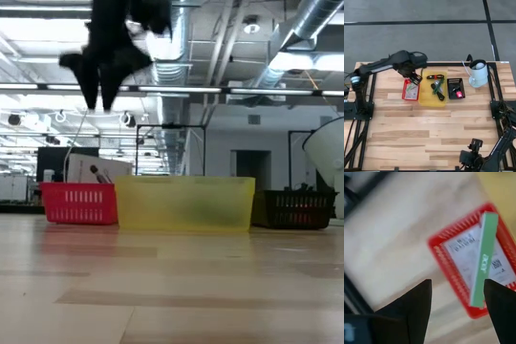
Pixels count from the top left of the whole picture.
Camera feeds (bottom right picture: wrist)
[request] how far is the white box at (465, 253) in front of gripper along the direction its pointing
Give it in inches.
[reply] That'd be 6.7 inches.
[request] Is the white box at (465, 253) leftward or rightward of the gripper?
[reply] Right, no doubt.
